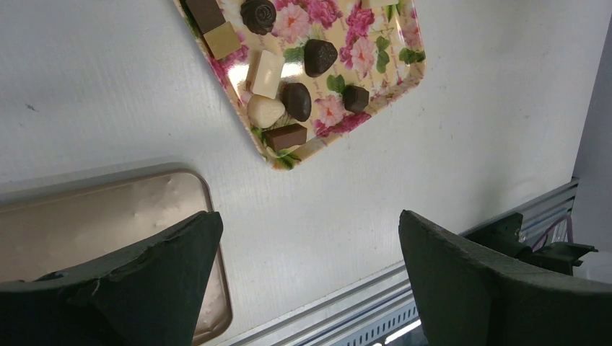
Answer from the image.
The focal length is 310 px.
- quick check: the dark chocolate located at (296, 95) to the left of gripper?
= Yes
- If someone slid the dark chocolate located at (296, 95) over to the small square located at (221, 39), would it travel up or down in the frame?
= up
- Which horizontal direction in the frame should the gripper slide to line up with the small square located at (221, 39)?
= left
